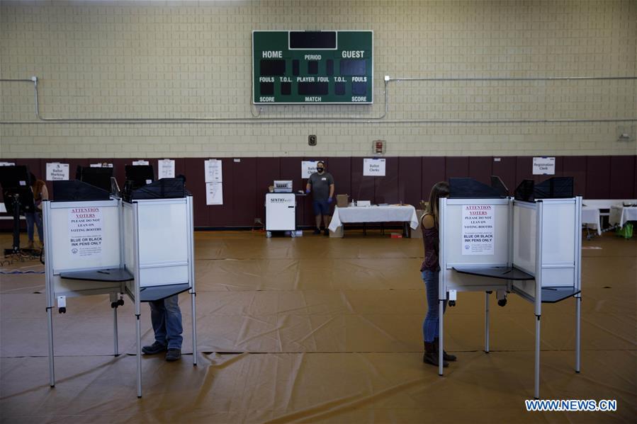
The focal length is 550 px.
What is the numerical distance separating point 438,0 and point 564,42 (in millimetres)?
3438

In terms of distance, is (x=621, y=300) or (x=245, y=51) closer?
(x=621, y=300)

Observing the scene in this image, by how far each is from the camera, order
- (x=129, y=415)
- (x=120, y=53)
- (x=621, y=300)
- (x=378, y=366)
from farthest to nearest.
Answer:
(x=120, y=53)
(x=621, y=300)
(x=378, y=366)
(x=129, y=415)

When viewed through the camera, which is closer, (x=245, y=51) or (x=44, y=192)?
(x=44, y=192)

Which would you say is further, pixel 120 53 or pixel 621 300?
pixel 120 53

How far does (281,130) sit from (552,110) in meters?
7.06

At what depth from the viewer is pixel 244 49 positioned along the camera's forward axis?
13953mm

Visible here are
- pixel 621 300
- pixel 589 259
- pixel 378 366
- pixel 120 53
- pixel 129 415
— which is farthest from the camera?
pixel 120 53

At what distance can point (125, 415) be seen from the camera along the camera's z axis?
3.69m

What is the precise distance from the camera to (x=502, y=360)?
184 inches

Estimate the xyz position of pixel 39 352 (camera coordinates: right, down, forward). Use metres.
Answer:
(-2.55, 1.28, 4.99)

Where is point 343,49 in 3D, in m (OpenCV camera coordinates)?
(0.62, -4.08, 13.70)

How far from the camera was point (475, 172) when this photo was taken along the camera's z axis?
1438 cm

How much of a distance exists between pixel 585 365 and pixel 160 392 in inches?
135

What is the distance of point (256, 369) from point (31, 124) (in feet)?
39.9

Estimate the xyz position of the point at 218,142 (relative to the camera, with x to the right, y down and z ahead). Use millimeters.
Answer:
(-2598, -1806, 14227)

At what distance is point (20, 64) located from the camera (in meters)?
13.8

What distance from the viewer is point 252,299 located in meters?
6.96

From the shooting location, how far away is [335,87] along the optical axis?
13797 millimetres

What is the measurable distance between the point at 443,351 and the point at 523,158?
35.6 ft

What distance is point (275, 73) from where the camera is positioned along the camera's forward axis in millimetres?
13734

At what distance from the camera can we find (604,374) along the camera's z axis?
14.3ft

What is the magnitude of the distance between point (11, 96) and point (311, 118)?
25.1 ft
